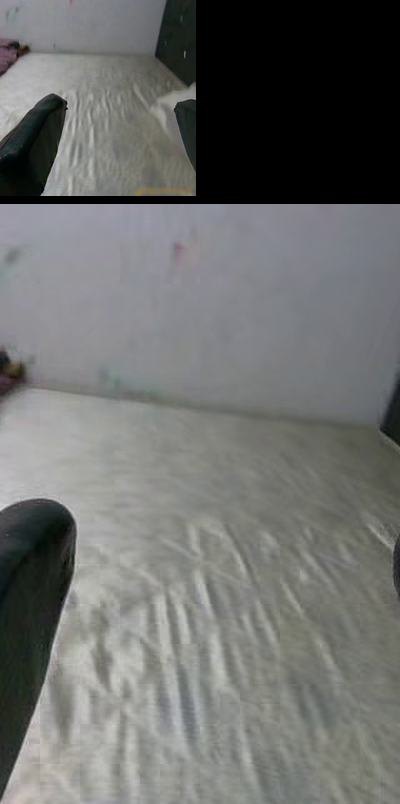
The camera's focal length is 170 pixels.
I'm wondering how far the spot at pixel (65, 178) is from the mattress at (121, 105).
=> About 425 mm.
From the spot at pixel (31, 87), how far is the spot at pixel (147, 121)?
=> About 628 mm.
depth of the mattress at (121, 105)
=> About 805 mm.
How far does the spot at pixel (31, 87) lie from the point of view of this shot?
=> About 922 mm.
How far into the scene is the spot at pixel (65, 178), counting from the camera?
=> About 490 mm.
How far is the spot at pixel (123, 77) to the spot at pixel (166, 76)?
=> About 293 mm.
